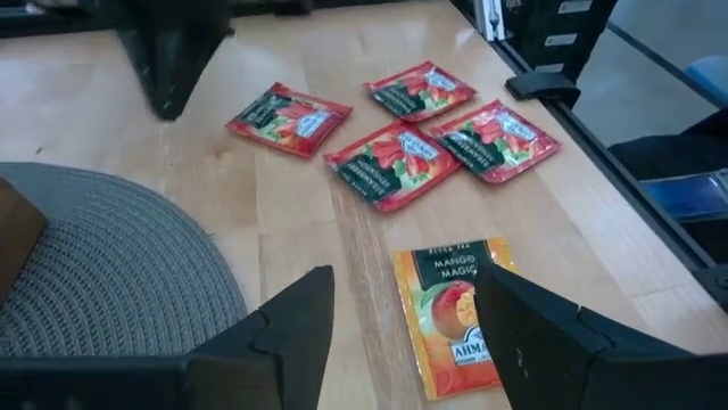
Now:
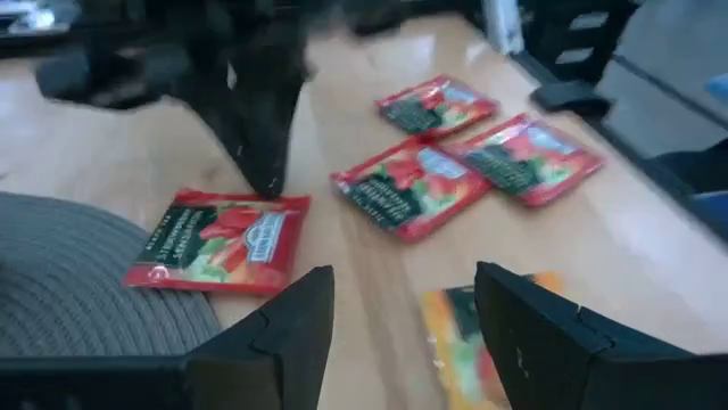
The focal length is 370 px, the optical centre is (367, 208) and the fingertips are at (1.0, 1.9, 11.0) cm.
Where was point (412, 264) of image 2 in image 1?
[388, 230]
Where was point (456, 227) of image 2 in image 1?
[428, 200]
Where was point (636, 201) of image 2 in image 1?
[584, 180]
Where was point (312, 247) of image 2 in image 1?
[307, 216]
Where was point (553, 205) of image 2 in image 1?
[511, 183]
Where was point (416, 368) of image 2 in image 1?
[387, 310]
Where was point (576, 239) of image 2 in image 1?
[526, 212]
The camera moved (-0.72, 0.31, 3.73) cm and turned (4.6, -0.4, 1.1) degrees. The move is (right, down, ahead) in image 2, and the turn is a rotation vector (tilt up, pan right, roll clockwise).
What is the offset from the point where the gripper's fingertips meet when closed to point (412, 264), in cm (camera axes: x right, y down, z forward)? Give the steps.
Same point in image 1: (388, 230)
Lens distortion: small
Without the rotation = (388, 230) rotated by (-4.6, 0.4, -1.1) degrees = (391, 260)
Parallax in x = 391 − 412 = -21 px
Pixels from centre = 391 − 367 = 24 px
Depth = (focal length × move right − pixels from centre × move ahead) ÷ parallax = (370 × (-0.72) − 24 × 3.73) ÷ (-21) = (-266.4 − 89.52) ÷ (-21) = -355.92 ÷ (-21) = 16.9 cm
Right of the camera = (x − centre x) × depth ÷ focal length = (412 − 367) × 16.9 ÷ 370 = 2.1 cm
Down from the camera = (y − centre y) × depth ÷ focal length = (264 − 208) × 16.9 ÷ 370 = 2.6 cm
Offset = (right, down, depth) − fingertips = (2.1, 2.6, 16.9) − (1.0, 1.9, 11.0) = (1.1, 0.7, 5.9) cm
If I closed now, would that point be between the fingertips? no
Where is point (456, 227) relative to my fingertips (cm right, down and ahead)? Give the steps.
Same point in image 1: (428, 200)
Lens distortion: small
Without the rotation = (428, 200) rotated by (-4.6, 0.4, -1.1) degrees = (431, 229)
Parallax in x = 431 − 456 = -25 px
Pixels from centre = 431 − 367 = 64 px
Depth = (focal length × move right − pixels from centre × move ahead) ÷ parallax = (370 × (-0.72) − 64 × 3.73) ÷ (-25) = (-266.4 − 238.72) ÷ (-25) = -505.12 ÷ (-25) = 20.2 cm
Right of the camera = (x − centre x) × depth ÷ focal length = (456 − 367) × 20.2 ÷ 370 = 4.9 cm
Down from the camera = (y − centre y) × depth ÷ focal length = (227 − 208) × 20.2 ÷ 370 = 1.0 cm
Offset = (right, down, depth) − fingertips = (4.9, 1.0, 20.2) − (1.0, 1.9, 11.0) = (3.9, -0.9, 9.2) cm
If I closed now, would that point be between the fingertips? no
